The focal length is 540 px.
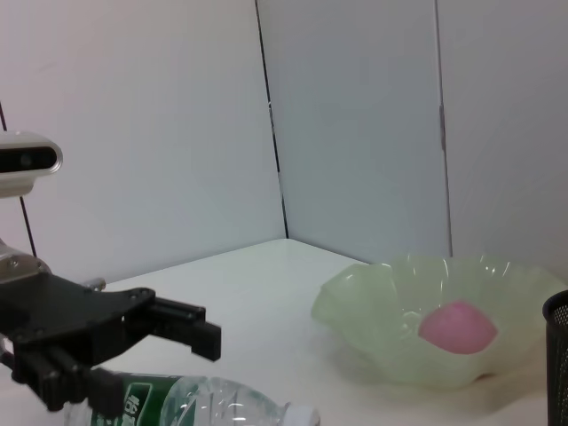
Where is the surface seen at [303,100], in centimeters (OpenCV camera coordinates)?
(2.1, -17.2, 81.2)

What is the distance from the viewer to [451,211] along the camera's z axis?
0.592 meters

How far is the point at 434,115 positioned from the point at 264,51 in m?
0.394

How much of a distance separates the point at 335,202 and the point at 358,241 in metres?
0.071

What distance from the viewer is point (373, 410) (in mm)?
414

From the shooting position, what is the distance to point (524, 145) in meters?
0.494

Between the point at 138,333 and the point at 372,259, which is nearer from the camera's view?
the point at 138,333

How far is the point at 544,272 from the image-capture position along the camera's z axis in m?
0.487

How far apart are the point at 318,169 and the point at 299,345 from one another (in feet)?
1.150

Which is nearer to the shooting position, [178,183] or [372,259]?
[372,259]

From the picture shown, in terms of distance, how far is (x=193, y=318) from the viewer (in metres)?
0.280

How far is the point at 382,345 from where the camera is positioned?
507 millimetres

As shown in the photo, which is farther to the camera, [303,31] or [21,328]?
[303,31]

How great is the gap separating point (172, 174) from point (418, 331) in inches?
20.26

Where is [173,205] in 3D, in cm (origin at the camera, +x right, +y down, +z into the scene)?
(-18.6, -1.4, 86.1)

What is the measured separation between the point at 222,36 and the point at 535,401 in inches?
26.76

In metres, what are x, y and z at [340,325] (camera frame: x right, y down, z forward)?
(0.045, 0.099, 0.479)

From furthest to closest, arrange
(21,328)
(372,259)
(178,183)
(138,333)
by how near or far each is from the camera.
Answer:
(178,183) → (372,259) → (138,333) → (21,328)

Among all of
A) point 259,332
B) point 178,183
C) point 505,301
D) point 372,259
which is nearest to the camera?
point 505,301

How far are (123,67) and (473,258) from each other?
0.554 meters

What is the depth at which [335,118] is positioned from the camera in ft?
2.458

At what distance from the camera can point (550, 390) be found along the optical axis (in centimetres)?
30.6

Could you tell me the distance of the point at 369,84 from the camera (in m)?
0.667
